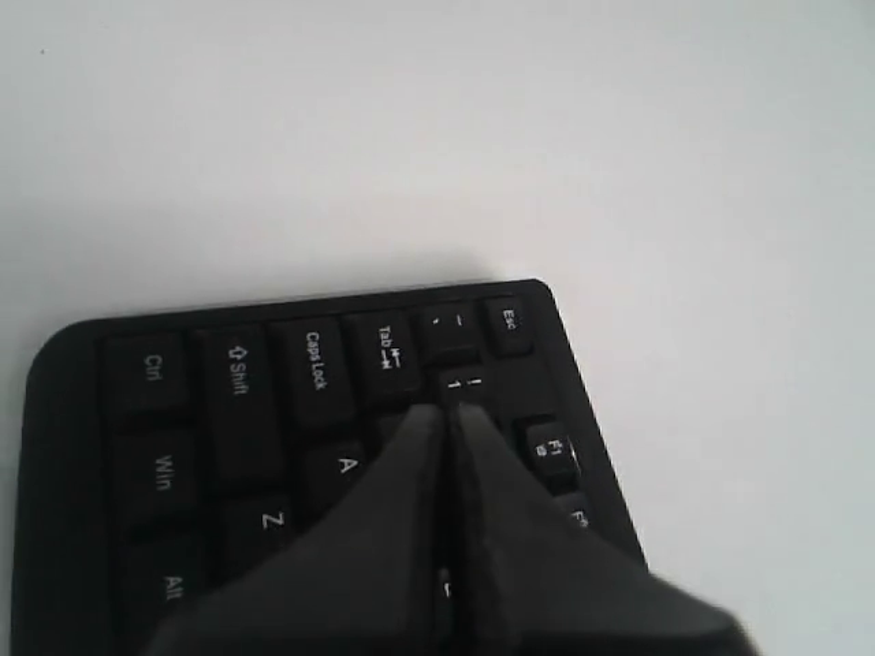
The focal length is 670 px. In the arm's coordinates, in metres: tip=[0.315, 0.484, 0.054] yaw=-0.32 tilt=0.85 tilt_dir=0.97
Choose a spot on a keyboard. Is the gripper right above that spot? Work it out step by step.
Keyboard: at (193, 438)
Spot straight below the gripper: (360, 532)
Offset right in the image ~ -0.043 m
Offset up in the image ~ 0.016 m
Image right, in the arm's axes = (cos(yaw), sin(yaw)) = (cos(-0.32), sin(-0.32)) = (0.949, -0.315)
Image up, in the arm's axes = (-sin(yaw), cos(yaw)) = (0.315, 0.949)
Move = offset right * image right + offset up * image up = -0.043 * (0.949, -0.315) + 0.016 * (0.315, 0.949) = (-0.036, 0.029) m
New position = tip + move = (0.315, 0.484) + (-0.036, 0.029) = (0.279, 0.513) m
Distance to move = sqrt((-0.036)**2 + 0.029**2) = 0.046 m
Lined up (within 0.02 m)? 0.046 >= 0.02, so no
